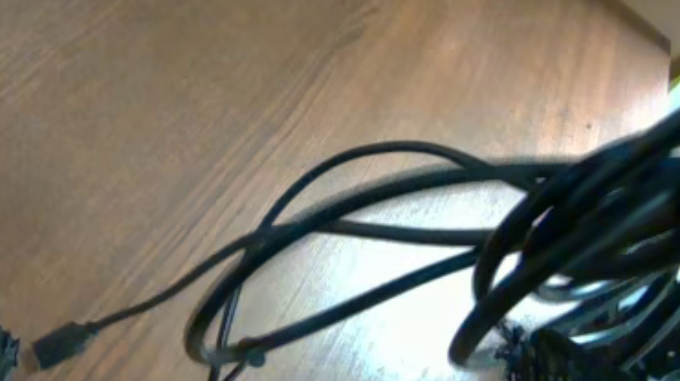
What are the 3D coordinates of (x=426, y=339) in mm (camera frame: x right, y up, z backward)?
(63, -112, -471)

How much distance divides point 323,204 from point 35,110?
21.5cm

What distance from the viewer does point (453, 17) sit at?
2.220ft

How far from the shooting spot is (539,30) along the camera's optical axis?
29.51 inches

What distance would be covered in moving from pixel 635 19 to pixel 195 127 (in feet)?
2.359

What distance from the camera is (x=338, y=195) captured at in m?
0.489

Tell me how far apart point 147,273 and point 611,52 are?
0.682m

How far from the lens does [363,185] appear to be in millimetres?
507

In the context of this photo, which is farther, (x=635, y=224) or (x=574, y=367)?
(x=635, y=224)

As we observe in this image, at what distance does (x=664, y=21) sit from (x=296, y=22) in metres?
0.610

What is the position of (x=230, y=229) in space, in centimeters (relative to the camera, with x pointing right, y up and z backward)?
(-8.0, -2.8, -42.9)

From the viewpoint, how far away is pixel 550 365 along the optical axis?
0.097 m

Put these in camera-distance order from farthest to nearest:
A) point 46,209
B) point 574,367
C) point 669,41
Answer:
point 669,41, point 46,209, point 574,367

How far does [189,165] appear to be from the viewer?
43.4 cm

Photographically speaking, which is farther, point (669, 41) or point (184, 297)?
point (669, 41)

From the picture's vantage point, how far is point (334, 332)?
0.436 metres

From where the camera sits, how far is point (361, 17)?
1.976 ft

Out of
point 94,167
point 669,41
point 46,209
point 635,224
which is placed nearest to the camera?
point 635,224

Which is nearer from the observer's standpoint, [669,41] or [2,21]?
[2,21]

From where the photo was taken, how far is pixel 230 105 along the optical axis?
18.75 inches

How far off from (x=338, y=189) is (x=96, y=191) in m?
0.192

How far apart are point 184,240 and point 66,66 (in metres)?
0.159

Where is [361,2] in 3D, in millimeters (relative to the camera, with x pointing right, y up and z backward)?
(22, 196, -613)
